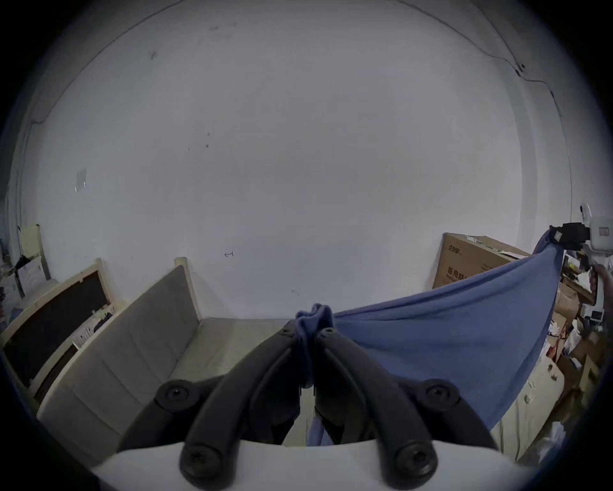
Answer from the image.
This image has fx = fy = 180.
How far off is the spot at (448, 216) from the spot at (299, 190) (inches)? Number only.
36.5
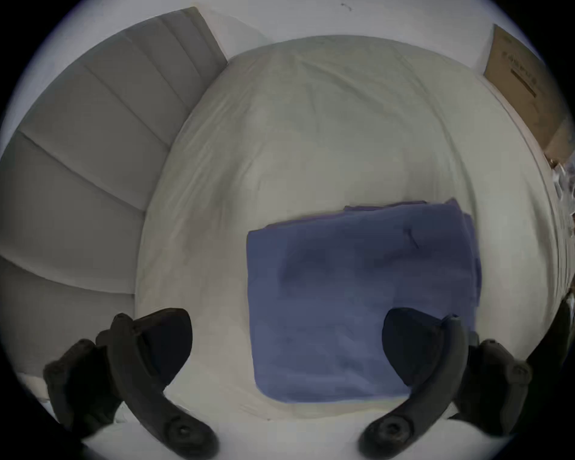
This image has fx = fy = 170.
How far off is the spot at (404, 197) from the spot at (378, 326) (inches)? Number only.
5.5
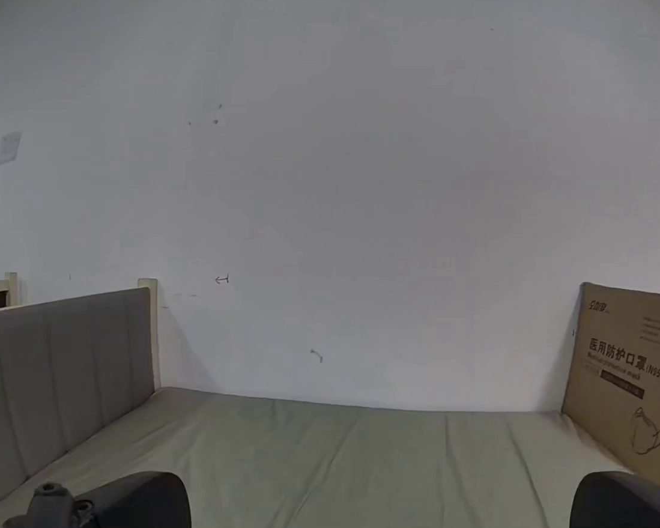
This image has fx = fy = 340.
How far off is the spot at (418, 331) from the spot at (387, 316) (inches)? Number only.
4.6
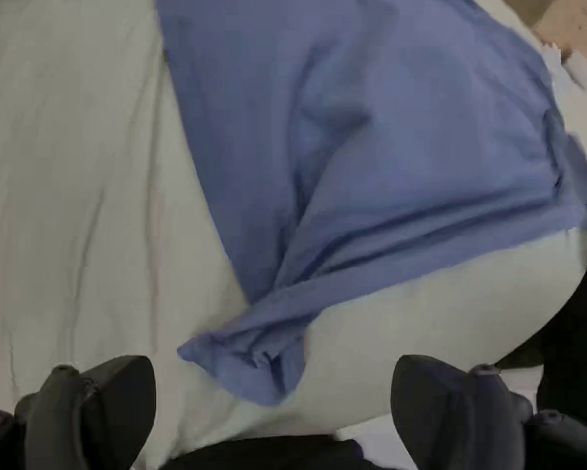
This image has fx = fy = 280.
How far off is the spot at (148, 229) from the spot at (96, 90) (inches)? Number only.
4.9
